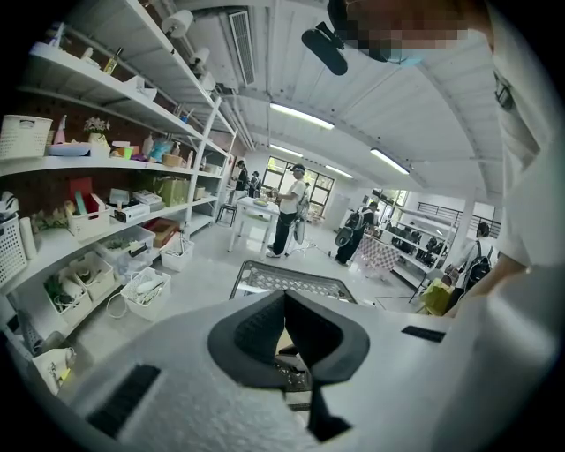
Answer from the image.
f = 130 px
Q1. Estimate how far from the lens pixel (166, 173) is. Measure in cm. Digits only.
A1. 114.5

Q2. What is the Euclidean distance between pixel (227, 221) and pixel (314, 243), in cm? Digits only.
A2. 236.4

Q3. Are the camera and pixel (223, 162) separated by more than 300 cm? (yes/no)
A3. no

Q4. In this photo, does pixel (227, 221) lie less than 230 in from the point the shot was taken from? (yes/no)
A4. yes

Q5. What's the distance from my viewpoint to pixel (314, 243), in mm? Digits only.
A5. 3584

